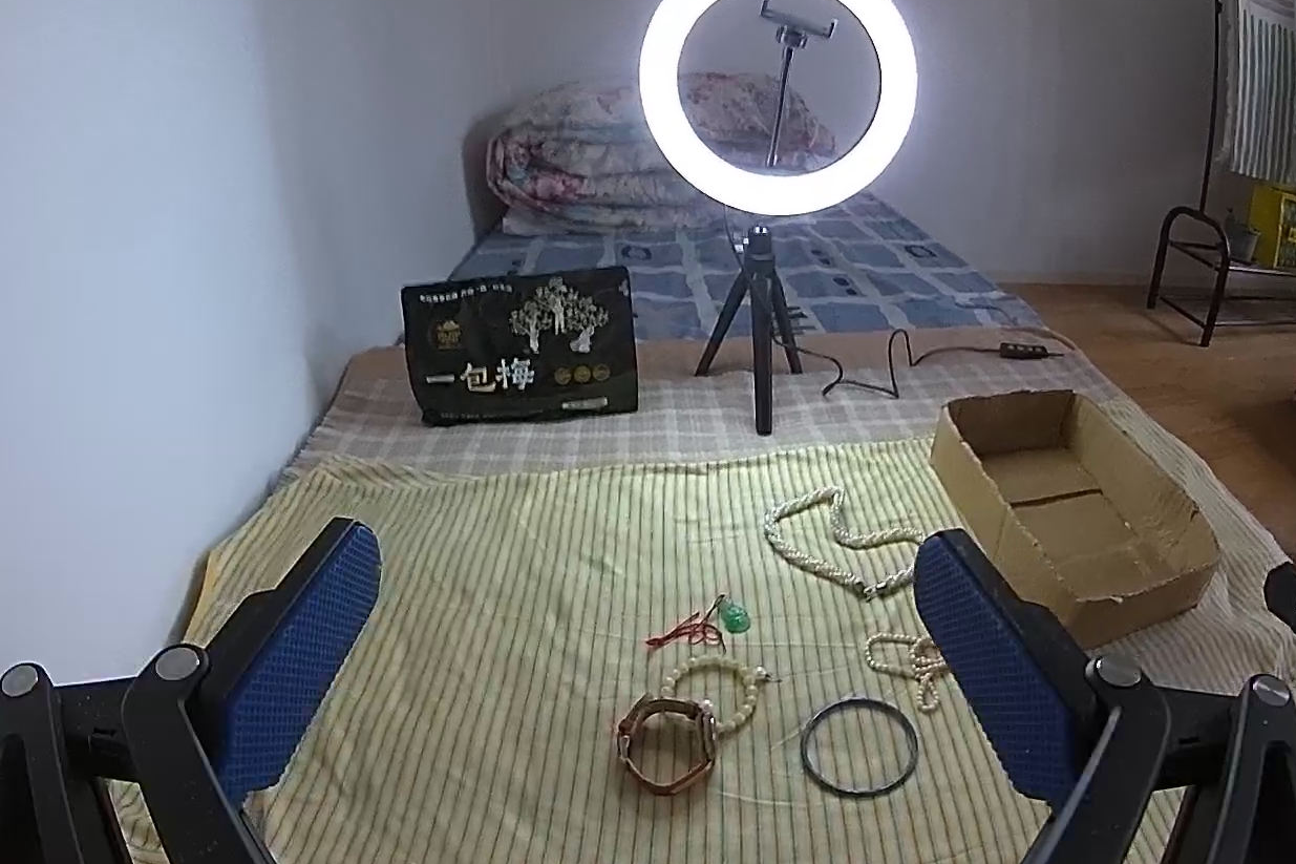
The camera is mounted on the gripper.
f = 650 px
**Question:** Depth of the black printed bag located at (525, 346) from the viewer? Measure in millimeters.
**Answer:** Roughly 650 millimeters.

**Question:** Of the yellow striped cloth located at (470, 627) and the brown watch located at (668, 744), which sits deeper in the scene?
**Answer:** The yellow striped cloth.

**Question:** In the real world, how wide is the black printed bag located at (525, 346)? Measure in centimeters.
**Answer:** Roughly 14.8 centimeters.

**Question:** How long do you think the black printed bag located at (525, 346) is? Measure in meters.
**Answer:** Roughly 0.239 meters.

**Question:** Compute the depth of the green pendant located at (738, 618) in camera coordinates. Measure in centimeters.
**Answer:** Roughly 41.5 centimeters.

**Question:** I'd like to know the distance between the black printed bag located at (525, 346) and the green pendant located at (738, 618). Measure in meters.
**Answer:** Roughly 0.352 meters.

